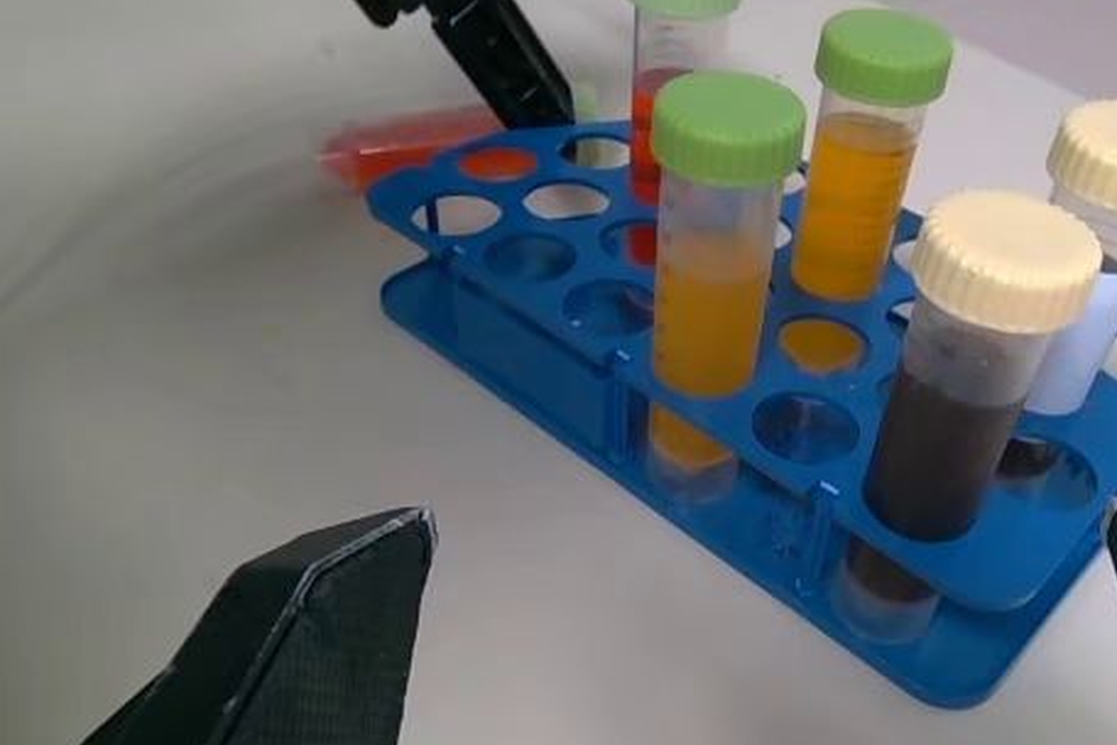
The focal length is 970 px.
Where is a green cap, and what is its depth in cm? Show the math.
Location: (728, 126)
Edges: (652, 128), (804, 128)
Apparent size = 804 - 652 = 152 px
True size ≈ 3.3 cm
Depth = focal length * true size / apparent size = 970 * 3.3 / 152 = 21.1 cm
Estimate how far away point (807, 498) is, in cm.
23.5
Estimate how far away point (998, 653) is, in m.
0.251
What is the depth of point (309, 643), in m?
0.070
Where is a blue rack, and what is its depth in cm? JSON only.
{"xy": [532, 302], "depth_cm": 27.6}
